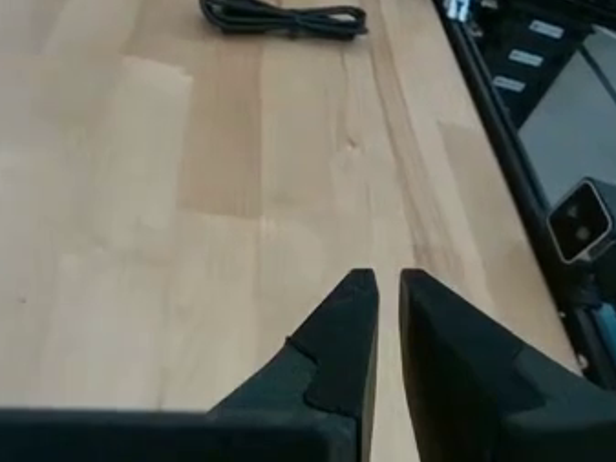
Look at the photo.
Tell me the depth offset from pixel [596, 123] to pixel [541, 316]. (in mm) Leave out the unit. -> -2175
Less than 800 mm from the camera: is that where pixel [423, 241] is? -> Yes.
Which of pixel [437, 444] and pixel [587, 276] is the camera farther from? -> pixel [587, 276]
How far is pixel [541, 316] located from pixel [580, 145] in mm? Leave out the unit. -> 2244
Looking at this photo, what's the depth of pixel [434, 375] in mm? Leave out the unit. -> 79
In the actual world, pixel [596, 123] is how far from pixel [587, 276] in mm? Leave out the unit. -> 2478
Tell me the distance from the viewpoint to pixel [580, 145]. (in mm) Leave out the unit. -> 2342
